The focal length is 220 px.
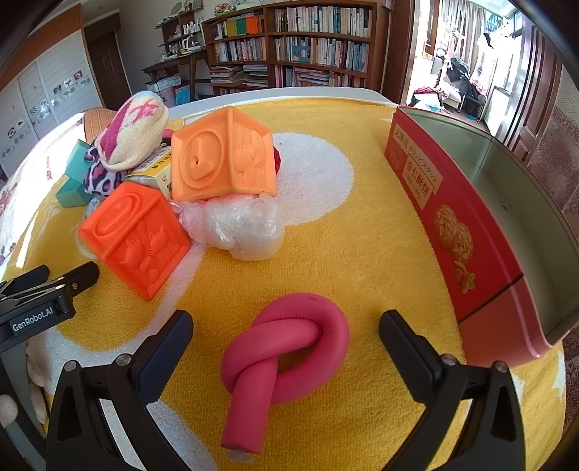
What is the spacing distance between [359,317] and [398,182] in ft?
0.445

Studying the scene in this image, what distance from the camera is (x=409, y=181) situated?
167 mm

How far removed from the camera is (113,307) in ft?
0.398

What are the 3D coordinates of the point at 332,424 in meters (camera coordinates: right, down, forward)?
(0.023, 0.086, 0.083)

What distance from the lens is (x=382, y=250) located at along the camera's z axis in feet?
0.450

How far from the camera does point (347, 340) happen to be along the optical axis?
0.307 ft

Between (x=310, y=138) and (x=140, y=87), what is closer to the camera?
(x=310, y=138)

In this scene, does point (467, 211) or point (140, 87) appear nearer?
point (467, 211)

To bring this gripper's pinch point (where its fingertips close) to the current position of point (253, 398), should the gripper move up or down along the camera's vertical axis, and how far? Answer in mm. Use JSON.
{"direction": "down", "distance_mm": 23}

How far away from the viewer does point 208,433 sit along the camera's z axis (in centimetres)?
8.1

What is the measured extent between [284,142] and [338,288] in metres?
0.176

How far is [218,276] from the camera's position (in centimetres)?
13.3

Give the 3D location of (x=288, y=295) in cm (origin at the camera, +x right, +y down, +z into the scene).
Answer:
(0.2, 2.3, 10.7)

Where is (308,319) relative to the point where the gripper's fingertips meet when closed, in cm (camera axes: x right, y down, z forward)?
(1.0, -0.4, -2.9)

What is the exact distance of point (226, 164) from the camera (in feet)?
0.374

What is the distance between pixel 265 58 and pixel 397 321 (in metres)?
1.914

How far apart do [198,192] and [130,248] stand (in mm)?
52

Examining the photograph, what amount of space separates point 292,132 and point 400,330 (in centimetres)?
23.7

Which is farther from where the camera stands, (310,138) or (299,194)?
(310,138)

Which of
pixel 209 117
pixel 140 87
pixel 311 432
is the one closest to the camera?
pixel 311 432

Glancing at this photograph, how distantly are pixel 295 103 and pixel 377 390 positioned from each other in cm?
37.9

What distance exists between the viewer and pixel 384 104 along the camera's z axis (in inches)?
11.96

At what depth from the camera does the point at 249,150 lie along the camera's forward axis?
0.415ft

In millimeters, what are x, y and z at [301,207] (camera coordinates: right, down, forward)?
(12, -30, 164)

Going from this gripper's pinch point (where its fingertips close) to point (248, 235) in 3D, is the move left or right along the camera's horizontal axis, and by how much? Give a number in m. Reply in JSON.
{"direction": "left", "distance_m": 0.020}

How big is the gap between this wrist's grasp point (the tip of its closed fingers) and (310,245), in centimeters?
4.3

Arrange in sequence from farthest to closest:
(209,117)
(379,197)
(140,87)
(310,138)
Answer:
(140,87) → (310,138) → (379,197) → (209,117)
